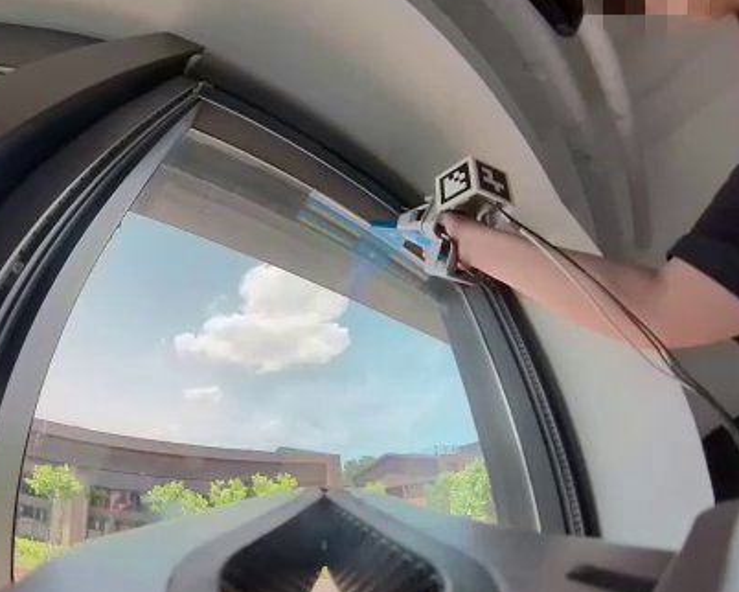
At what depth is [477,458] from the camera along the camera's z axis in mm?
617

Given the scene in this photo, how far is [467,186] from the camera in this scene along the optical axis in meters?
0.35

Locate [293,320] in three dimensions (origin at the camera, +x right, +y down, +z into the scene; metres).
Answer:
(-0.125, 0.039, 0.442)

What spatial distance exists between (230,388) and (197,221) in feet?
0.90

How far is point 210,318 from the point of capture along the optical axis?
0.35 meters

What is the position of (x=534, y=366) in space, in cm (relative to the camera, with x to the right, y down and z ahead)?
(39.3, 15.1, 60.8)

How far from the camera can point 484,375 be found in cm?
68.4

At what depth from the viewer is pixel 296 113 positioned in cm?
40.2

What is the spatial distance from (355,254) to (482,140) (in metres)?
0.38

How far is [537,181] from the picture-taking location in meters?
0.68

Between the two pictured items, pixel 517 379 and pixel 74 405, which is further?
pixel 517 379

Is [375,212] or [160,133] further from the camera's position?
[375,212]

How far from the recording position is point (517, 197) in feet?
2.35

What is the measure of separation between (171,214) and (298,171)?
0.752 ft

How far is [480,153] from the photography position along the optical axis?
2.004ft

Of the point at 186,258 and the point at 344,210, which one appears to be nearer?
the point at 186,258

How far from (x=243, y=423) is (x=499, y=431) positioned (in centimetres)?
58.3

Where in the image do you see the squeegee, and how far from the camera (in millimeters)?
[385,230], 557 millimeters
